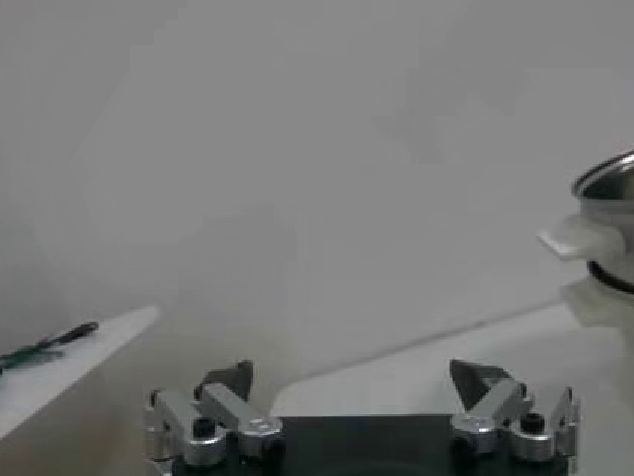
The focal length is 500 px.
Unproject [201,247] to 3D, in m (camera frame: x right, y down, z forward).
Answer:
(-0.183, 0.016, 0.786)

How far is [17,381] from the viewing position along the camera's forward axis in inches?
21.49

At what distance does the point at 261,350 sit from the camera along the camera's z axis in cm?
80.5

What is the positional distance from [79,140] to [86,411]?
47.6 centimetres

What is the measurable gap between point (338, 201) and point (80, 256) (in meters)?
0.437

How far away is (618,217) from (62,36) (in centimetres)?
78.0

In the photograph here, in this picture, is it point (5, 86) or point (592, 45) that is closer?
point (592, 45)

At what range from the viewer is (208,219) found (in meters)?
0.776

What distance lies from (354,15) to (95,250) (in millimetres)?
543

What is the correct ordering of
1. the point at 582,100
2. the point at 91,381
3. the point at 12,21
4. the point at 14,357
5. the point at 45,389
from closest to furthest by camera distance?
the point at 45,389
the point at 14,357
the point at 582,100
the point at 12,21
the point at 91,381

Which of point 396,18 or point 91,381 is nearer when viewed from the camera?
point 396,18

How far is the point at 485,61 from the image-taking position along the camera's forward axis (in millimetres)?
683

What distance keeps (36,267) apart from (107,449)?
351 millimetres

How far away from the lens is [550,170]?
698 millimetres

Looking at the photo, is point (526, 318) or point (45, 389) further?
point (526, 318)

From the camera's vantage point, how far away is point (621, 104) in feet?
2.203

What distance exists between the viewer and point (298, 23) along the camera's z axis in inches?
27.83

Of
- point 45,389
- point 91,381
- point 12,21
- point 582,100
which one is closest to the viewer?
point 45,389

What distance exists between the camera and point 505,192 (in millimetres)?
711

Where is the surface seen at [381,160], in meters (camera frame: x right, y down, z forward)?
(0.095, -0.113, 0.725)

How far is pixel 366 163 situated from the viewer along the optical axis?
72.8cm

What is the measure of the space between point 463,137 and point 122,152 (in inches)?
20.27

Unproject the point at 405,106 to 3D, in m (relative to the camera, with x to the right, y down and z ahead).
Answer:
(0.127, -0.187, 0.707)
